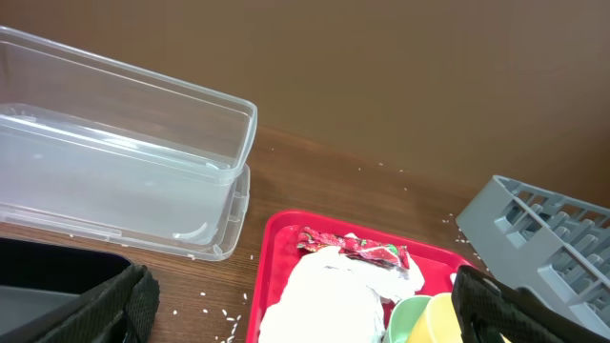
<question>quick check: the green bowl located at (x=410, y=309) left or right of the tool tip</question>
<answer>Right, as far as I can tell.</answer>
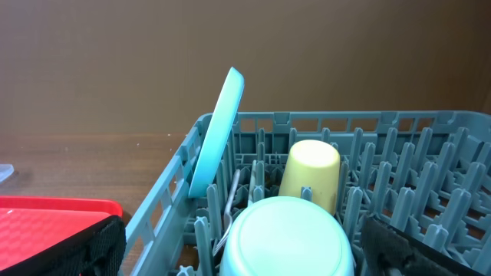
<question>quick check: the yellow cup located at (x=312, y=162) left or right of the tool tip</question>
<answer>Right, as far as I can tell.</answer>
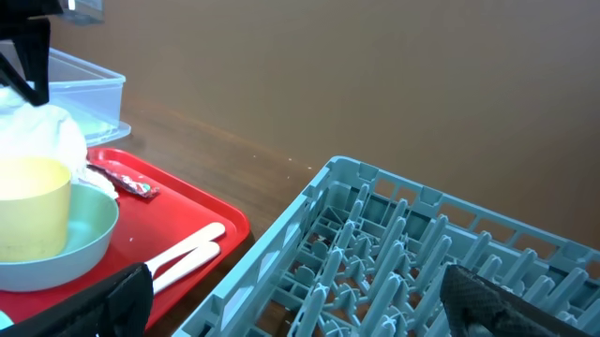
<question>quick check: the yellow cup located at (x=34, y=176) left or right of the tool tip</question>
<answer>Left, as far as I can tell.</answer>
